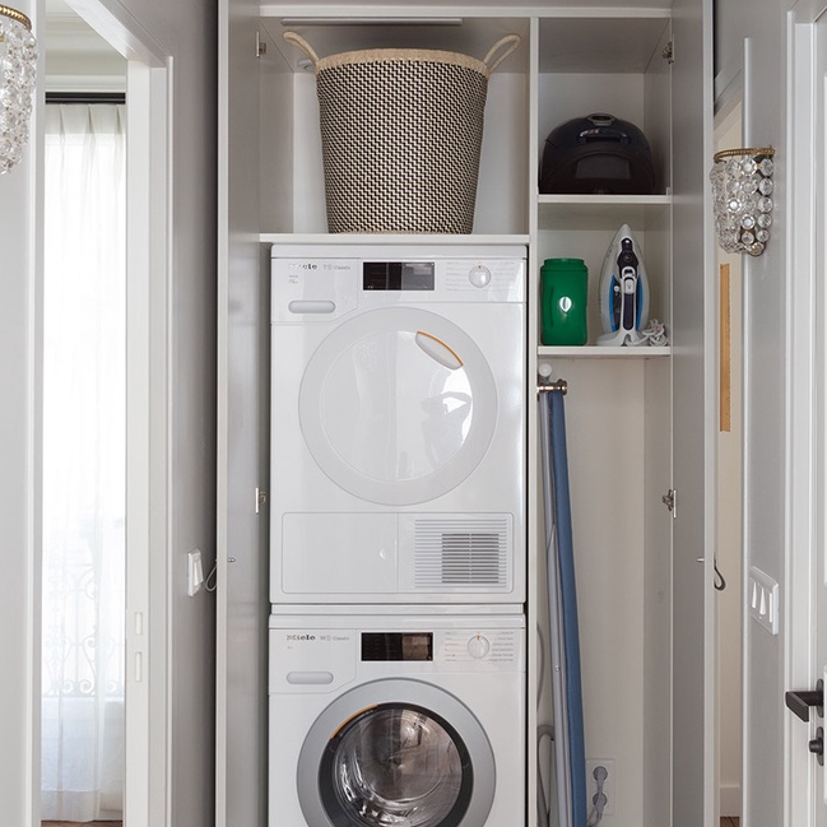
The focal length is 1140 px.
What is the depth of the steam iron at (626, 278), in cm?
281.4
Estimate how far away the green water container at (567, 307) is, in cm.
283.4
